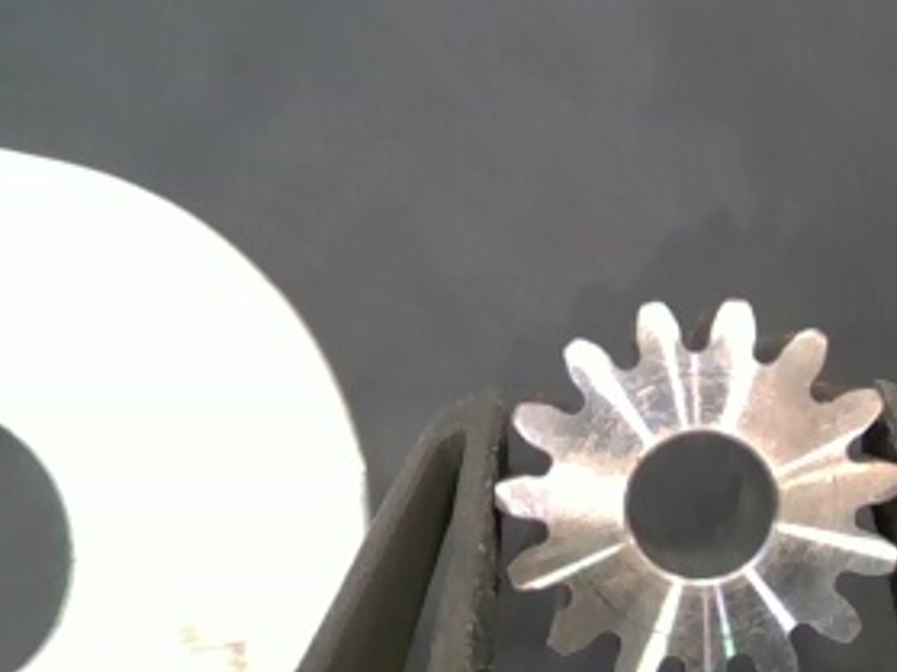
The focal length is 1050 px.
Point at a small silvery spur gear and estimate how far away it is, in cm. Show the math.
Position in the image: (705, 422)
Edge pixels: (674, 658), (733, 300)
Size in the image = sqrt((733 - 674)**2 + (658 - 300)**2) = 363 px
Actual size ~ 3.6 cm
Depth = focal length * actual size / size in the image = 1050 * 3.6 / 363 = 10.4 cm
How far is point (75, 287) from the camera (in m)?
0.18
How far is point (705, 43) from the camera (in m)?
0.19
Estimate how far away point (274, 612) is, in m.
0.18
